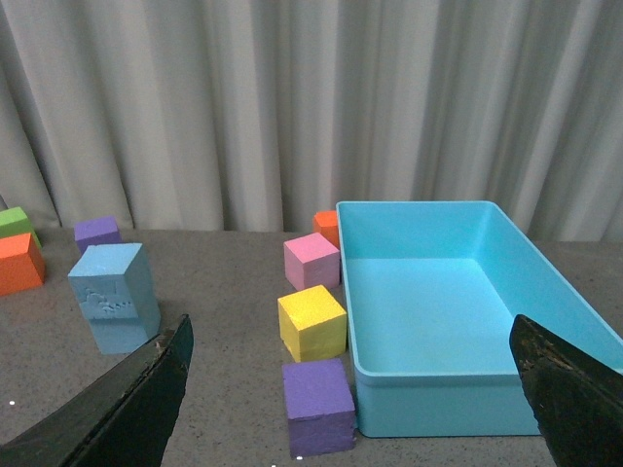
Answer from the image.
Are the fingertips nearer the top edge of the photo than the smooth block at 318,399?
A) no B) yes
B) yes
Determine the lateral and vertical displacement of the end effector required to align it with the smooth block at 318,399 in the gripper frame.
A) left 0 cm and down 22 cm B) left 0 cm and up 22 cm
A) left 0 cm and down 22 cm
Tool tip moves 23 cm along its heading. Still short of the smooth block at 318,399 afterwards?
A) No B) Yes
A) No
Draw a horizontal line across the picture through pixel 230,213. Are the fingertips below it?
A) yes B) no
A) yes
